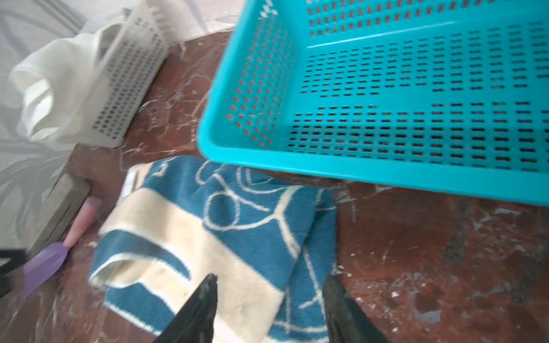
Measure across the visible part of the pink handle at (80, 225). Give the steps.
Real span ≈ 10.9 cm
Edges: (68, 248), (96, 197)
Span in the image = √((96 - 68)² + (248 - 197)²) = 58 px
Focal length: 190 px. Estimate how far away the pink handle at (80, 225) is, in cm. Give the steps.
Distance = focal length · real span / span in the image = 190 · 10.9 / 58 = 35.7 cm
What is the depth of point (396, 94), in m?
0.224
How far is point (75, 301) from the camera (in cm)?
32.5
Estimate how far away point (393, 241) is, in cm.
18.2
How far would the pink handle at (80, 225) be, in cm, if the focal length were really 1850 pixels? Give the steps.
Distance = focal length · real span / span in the image = 1850 · 10.9 / 58 = 347.7 cm
